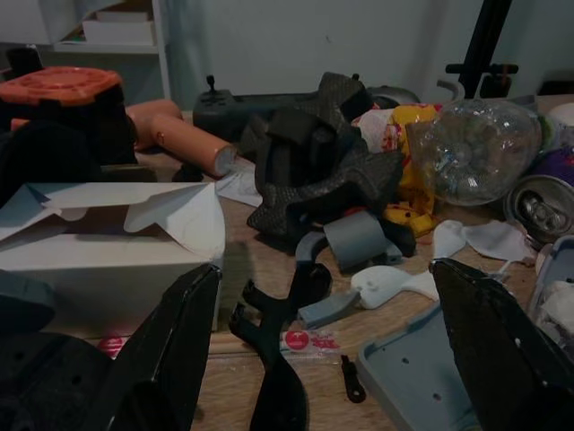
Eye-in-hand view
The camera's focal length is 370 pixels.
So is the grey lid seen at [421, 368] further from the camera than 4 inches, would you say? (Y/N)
Y
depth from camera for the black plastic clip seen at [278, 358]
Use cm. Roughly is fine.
17 centimetres
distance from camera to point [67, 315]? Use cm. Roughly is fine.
17 centimetres
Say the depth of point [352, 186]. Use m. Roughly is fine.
0.22 metres
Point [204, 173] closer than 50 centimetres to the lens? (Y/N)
Y
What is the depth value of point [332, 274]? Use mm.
229 millimetres
